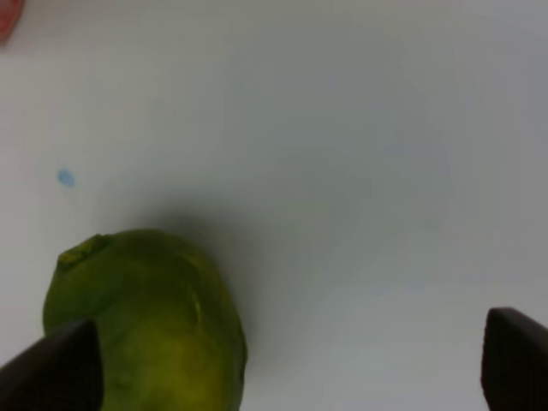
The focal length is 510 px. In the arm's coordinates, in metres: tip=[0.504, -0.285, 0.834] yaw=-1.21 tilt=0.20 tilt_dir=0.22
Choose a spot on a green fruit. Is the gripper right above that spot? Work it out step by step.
Green fruit: pixel (155, 295)
Where the gripper would land: (276, 234)
Offset right in the image ≈ -0.042 m
Offset up in the image ≈ -0.008 m
Image right, in the arm's axes = (cos(yaw), sin(yaw)) = (cos(-1.21), sin(-1.21)) = (0.353, -0.936)
Image up, in the arm's axes = (-sin(yaw), cos(yaw)) = (0.936, 0.353)
Move = offset right · image right + offset up · image up = -0.042 · (0.353, -0.936) + (-0.008) · (0.936, 0.353) = (-0.022, 0.036) m
Target = tip + move = (0.504, -0.285) + (-0.022, 0.036) = (0.482, -0.249) m
Distance to move = √((-0.022)² + 0.036²) = 0.042 m
Lined up (within 0.02 m)? 0.042 ≥ 0.02, so no
